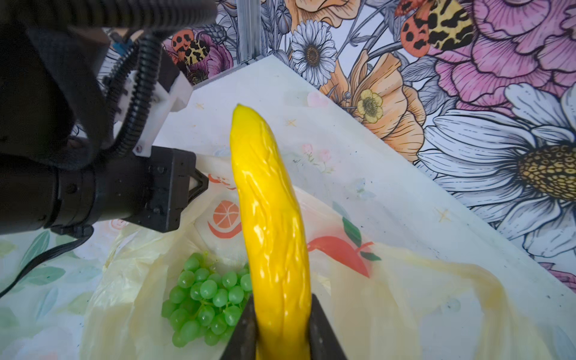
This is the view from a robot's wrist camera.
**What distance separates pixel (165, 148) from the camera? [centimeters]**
Close to 16 cm.

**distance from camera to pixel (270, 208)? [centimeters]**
The camera is 7 cm from pixel (270, 208).

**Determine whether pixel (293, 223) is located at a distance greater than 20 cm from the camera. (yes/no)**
No.

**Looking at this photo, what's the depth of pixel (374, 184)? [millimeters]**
377 mm or so.

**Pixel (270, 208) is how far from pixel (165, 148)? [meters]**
Roughly 0.13 m.

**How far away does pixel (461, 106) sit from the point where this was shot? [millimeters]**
I'd estimate 305 mm.

